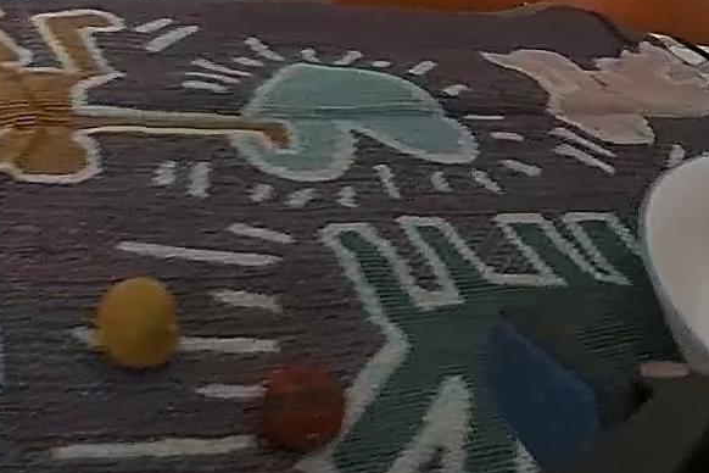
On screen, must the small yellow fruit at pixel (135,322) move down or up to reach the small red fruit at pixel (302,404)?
down
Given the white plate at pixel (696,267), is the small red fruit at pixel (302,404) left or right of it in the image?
left
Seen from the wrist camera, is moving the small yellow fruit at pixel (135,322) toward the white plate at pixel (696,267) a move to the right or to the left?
right
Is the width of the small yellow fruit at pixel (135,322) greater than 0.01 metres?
yes
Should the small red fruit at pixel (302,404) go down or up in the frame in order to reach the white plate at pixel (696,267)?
up
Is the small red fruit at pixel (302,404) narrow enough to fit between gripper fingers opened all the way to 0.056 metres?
yes
